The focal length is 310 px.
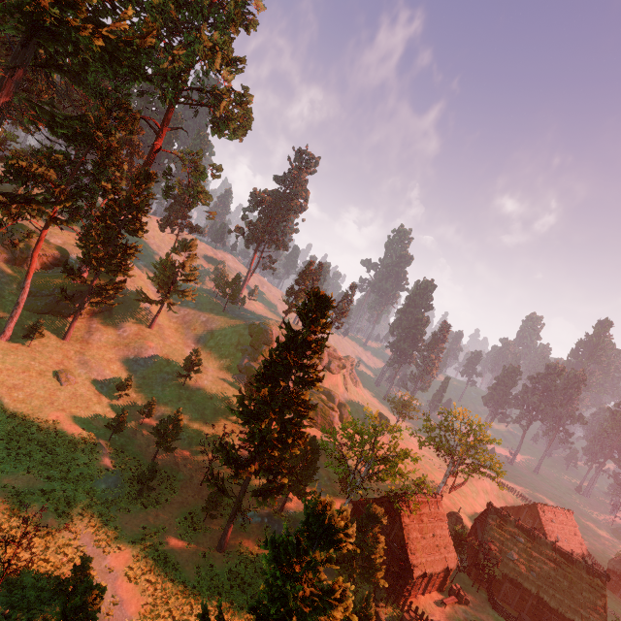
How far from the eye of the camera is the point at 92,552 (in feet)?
73.6

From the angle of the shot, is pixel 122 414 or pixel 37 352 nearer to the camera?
pixel 122 414

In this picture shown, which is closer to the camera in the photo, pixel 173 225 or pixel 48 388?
pixel 48 388

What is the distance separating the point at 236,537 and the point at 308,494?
771 centimetres

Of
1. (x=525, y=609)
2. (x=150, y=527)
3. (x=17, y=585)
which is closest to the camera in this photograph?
(x=17, y=585)

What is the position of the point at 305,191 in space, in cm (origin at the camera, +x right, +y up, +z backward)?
(-130, 2900, -7575)

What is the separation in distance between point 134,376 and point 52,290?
16.2 metres

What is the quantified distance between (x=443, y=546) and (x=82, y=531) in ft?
110

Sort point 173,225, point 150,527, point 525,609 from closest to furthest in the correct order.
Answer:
point 150,527
point 525,609
point 173,225

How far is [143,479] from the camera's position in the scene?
93.5 ft

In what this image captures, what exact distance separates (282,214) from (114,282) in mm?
47667

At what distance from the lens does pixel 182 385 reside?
45500 mm

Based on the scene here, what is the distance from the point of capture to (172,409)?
41062 millimetres

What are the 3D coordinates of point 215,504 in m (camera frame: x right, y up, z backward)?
(-8.98, -18.38, -29.48)

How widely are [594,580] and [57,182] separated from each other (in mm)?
73758

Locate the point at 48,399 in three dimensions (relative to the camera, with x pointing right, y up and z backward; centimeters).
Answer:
(-2677, -906, -3167)

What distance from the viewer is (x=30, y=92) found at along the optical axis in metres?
48.0

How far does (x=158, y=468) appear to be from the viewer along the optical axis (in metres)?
33.0

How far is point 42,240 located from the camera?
33969 millimetres

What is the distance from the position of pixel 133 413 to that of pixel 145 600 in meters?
20.9

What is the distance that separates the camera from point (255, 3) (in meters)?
39.5

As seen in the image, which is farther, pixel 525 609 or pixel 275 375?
pixel 525 609

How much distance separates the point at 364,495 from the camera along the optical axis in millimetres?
45062
